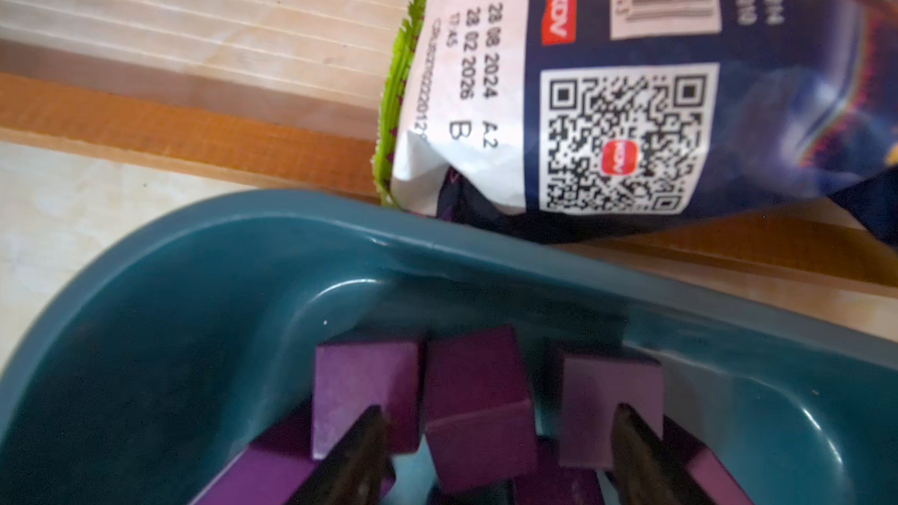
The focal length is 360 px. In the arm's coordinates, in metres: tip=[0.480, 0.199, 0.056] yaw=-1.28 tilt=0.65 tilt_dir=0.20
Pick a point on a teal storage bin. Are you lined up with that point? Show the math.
Teal storage bin: at (204, 275)
Spot straight below the gripper: (496, 425)
Gap right in the picture ≈ -0.068 m
Gap up in the picture ≈ 0.036 m
Picture right, in the arm's axes = (cos(yaw), sin(yaw)) = (cos(-1.28), sin(-1.28)) = (0.287, -0.958)
Picture up, in the arm's axes = (-sin(yaw), cos(yaw)) = (0.958, 0.287)
Move = gap right · picture right + gap up · picture up = -0.068 · (0.287, -0.958) + 0.036 · (0.958, 0.287) = (0.015, 0.075) m
Target = tip + move = (0.480, 0.199) + (0.015, 0.075) = (0.495, 0.274) m
Length of the move = √(0.015² + 0.075²) = 0.076 m
Lined up (within 0.02 m)? 0.076 ≥ 0.02, so no
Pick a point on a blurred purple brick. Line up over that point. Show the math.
Blurred purple brick: at (479, 400)
Spot straight below the gripper: (496, 425)
Gap right in the picture ≈ -0.005 m
Gap up in the picture ≈ 0.008 m
Picture right, in the arm's axes = (cos(yaw), sin(yaw)) = (cos(-1.28), sin(-1.28)) = (0.287, -0.958)
Picture up, in the arm's axes = (-sin(yaw), cos(yaw)) = (0.958, 0.287)
Move = gap right · picture right + gap up · picture up = -0.005 · (0.287, -0.958) + 0.008 · (0.958, 0.287) = (0.006, 0.007) m
Target = tip + move = (0.480, 0.199) + (0.006, 0.007) = (0.486, 0.206) m
Length of the move = √(0.006² + 0.007²) = 0.009 m
Lined up before moving (within 0.02 m)? 0.009 < 0.02, so yes
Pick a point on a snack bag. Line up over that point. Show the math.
Snack bag: at (643, 82)
Spot straight below the gripper: (496, 425)
Gap right in the picture ≈ 0.025 m
Gap up in the picture ≈ 0.070 m
Picture right, in the arm's axes = (cos(yaw), sin(yaw)) = (cos(-1.28), sin(-1.28)) = (0.287, -0.958)
Picture up, in the arm's axes = (-sin(yaw), cos(yaw)) = (0.958, 0.287)
Move = gap right · picture right + gap up · picture up = 0.025 · (0.287, -0.958) + 0.070 · (0.958, 0.287) = (0.074, -0.004) m
Target = tip + move = (0.480, 0.199) + (0.074, -0.004) = (0.554, 0.195) m
Length of the move = √(0.074² + (-0.004)²) = 0.074 m
Lined up before moving (within 0.02 m)? 0.074 ≥ 0.02, so no
